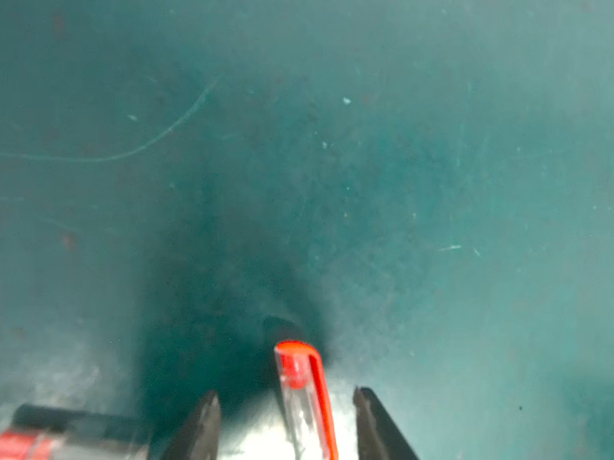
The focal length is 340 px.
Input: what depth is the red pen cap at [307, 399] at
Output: 10.1 centimeters
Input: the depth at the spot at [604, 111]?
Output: 13.8 centimeters
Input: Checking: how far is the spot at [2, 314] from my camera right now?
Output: 7.9 centimeters
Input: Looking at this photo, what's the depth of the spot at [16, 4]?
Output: 7.5 centimeters
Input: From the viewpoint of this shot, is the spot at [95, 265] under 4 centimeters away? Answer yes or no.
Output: no
